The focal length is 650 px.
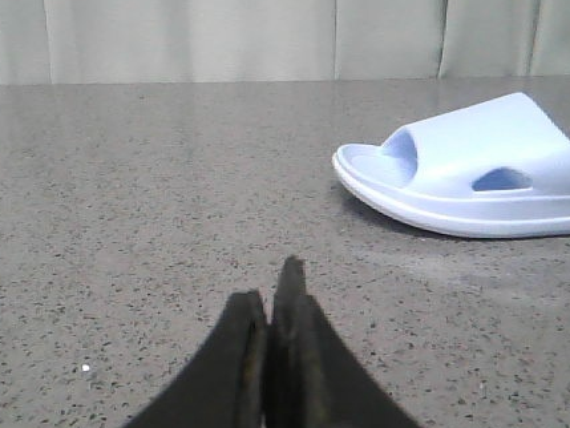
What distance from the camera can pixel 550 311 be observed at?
296 millimetres

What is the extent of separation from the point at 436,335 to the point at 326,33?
0.50 meters

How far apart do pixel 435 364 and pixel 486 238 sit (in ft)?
0.40

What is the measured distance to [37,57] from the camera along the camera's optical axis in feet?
2.36

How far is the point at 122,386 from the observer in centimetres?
25.2

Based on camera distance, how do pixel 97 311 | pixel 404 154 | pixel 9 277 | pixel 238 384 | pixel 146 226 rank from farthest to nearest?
pixel 404 154, pixel 146 226, pixel 9 277, pixel 97 311, pixel 238 384

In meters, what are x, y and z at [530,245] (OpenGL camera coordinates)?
(0.133, -0.017, -0.355)

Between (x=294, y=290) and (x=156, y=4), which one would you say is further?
(x=156, y=4)

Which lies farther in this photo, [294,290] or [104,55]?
[104,55]

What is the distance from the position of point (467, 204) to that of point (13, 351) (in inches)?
9.26

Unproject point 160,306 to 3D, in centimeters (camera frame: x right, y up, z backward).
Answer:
(-5.8, -4.3, -30.3)

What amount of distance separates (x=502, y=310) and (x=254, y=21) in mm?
507

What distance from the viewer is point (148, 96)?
0.68 metres

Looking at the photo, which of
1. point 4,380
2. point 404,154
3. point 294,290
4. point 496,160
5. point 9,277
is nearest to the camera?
point 294,290

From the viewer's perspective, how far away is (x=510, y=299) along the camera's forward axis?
30.5 centimetres

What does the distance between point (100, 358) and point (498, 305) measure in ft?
0.58

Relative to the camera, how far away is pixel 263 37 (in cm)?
72.2

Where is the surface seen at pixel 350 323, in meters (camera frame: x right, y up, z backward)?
(0.029, -0.048, -0.289)

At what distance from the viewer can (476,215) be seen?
1.167 ft

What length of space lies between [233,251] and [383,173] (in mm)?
112

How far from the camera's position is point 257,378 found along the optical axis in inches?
3.94

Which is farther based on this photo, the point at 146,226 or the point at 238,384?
the point at 146,226

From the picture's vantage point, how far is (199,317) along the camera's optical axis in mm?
295
